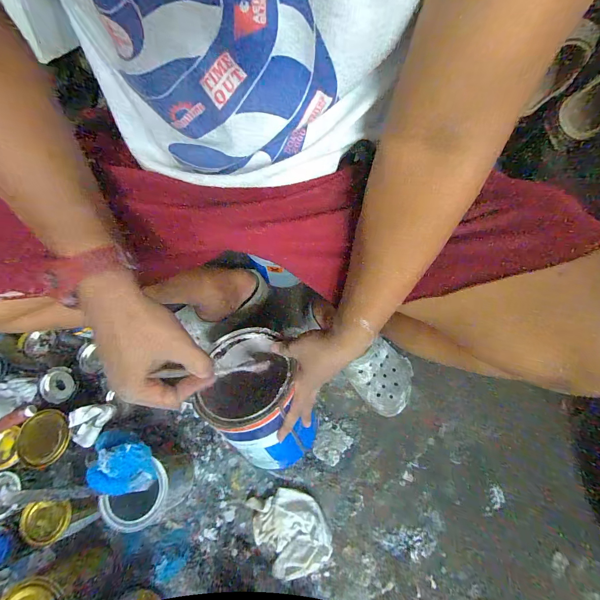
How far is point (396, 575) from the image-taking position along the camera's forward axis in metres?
0.561

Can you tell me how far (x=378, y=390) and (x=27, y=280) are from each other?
0.568 metres

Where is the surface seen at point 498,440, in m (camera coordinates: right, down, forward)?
(0.395, 0.280, 0.616)

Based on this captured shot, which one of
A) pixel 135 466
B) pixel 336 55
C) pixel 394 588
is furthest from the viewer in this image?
pixel 394 588

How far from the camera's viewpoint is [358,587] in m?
0.554

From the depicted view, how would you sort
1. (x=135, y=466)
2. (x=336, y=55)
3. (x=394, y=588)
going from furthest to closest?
(x=394, y=588), (x=135, y=466), (x=336, y=55)

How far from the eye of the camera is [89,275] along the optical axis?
0.261m

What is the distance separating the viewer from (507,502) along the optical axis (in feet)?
1.928

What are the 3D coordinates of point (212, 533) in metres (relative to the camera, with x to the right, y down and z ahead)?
(-0.165, 0.439, 0.582)

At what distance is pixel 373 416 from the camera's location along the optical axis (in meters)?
0.643

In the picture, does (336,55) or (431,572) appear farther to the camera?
(431,572)

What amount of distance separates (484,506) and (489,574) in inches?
4.13

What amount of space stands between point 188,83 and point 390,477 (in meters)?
0.692

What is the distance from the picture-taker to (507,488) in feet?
1.948

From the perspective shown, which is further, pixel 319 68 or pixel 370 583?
pixel 370 583

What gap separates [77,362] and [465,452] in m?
0.790

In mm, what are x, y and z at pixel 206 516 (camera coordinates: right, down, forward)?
(-178, 412, 591)

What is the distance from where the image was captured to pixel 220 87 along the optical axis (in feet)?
0.737

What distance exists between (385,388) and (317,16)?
0.576 metres

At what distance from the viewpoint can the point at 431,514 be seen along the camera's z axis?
1.939 feet

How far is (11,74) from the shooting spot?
262 mm

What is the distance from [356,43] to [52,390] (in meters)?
0.726

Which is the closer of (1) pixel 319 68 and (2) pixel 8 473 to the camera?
(1) pixel 319 68
